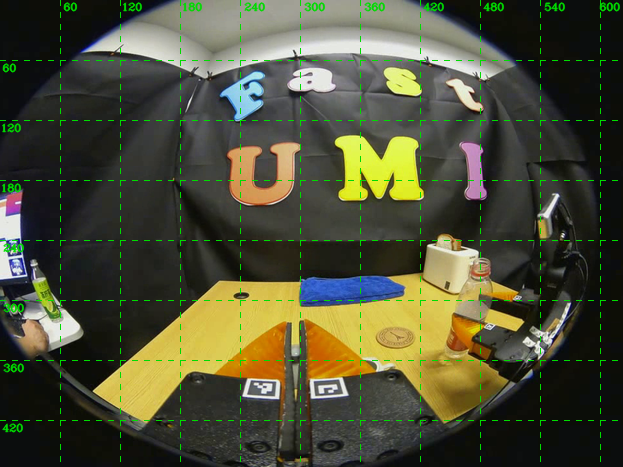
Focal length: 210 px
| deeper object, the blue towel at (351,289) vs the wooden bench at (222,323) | The blue towel. |
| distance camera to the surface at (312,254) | 77 cm. |
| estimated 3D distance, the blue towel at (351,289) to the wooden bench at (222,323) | 40 cm. |
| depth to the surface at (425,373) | 25 cm. |
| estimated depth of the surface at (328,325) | 46 cm. |
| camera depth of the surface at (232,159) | 78 cm. |
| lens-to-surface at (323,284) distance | 68 cm. |
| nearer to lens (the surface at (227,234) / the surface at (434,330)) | The surface at (434,330). |
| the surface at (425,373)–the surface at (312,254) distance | 59 cm. |
